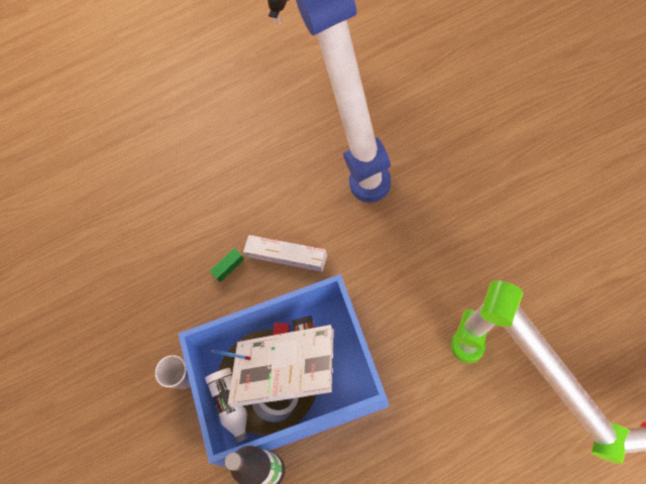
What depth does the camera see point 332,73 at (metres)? The depth is 1.30 m.
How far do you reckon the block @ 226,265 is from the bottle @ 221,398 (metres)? Looks like 0.35 m.
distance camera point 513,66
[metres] I'd say 1.75 m.
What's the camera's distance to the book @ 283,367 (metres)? 1.37 m.
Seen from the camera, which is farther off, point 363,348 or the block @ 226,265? I'd go with the block @ 226,265.
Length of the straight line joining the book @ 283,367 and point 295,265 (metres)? It's about 0.31 m.
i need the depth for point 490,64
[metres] About 1.76 m from the camera.
